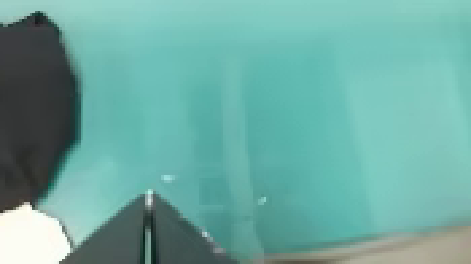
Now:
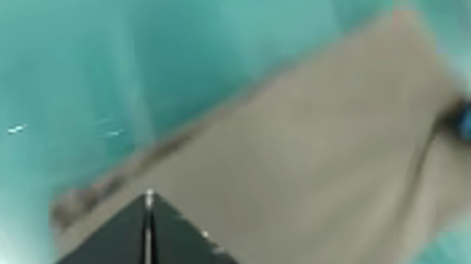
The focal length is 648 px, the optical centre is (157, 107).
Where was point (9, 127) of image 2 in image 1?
[159, 177]
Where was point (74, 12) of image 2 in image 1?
[237, 72]
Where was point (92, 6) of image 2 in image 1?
[257, 70]
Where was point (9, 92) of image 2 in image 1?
[164, 142]
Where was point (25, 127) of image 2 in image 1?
[175, 180]
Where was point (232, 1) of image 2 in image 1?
[401, 85]
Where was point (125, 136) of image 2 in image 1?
[273, 205]
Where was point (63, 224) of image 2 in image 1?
out of view
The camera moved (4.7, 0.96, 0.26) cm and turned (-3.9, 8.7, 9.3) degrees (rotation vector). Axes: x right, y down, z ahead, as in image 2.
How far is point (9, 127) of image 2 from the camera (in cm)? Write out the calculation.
Match in image 1: (159, 177)
Lens distortion: small
With the camera's turn undone = (159, 177) rotated by (3.9, -8.7, -9.3) degrees = (68, 140)
Shift in x = 68 − 9 = 59 px
Pixels from centre = 68 − 157 = -89 px
Depth = (focal length × move right − pixels from centre × move ahead) / shift = (648 × 4.7 − (-89) × 0.26) / 59 = (3045.6 − (-23.14)) / 59 = 3068.74 / 59 = 52.0 cm
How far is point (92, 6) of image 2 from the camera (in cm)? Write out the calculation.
Match in image 1: (257, 70)
Lens distortion: small
With the camera's turn undone = (257, 70) rotated by (3.9, -8.7, -9.3) degrees = (148, 19)
Shift in x = 148 − 92 = 56 px
Pixels from centre = 148 − 157 = -9 px
Depth = (focal length × move right − pixels from centre × move ahead) / shift = (648 × 4.7 − (-9) × 0.26) / 56 = (3045.6 − (-2.34)) / 56 = 3047.94 / 56 = 54.4 cm
